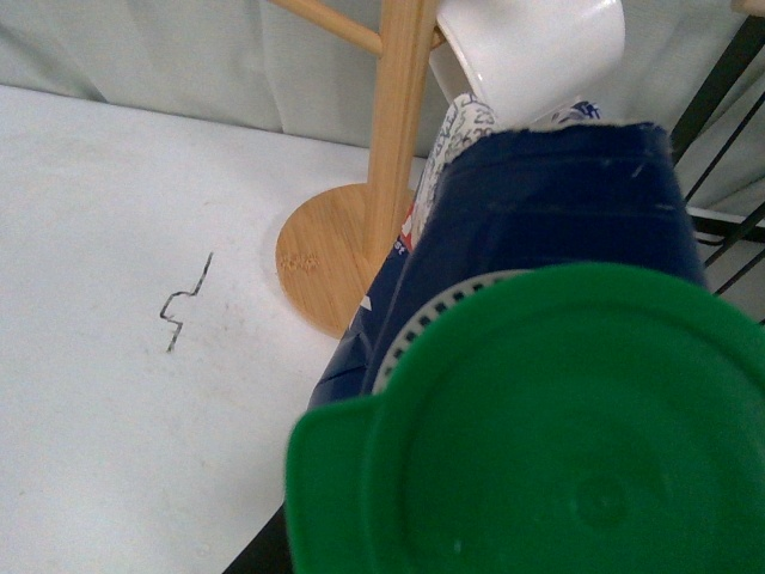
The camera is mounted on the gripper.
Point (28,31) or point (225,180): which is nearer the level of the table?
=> Point (225,180).
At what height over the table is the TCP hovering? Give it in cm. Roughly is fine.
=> Roughly 14 cm.
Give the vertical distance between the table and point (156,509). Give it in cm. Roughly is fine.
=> Roughly 0 cm.
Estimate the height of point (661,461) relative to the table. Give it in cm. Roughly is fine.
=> Roughly 18 cm.
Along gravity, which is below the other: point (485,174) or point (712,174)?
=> Point (712,174).
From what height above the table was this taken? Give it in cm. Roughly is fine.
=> Roughly 23 cm.
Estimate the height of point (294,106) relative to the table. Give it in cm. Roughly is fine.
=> Roughly 4 cm.
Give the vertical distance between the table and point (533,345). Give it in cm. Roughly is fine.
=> Roughly 19 cm.
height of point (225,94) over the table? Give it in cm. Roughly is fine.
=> Roughly 4 cm.
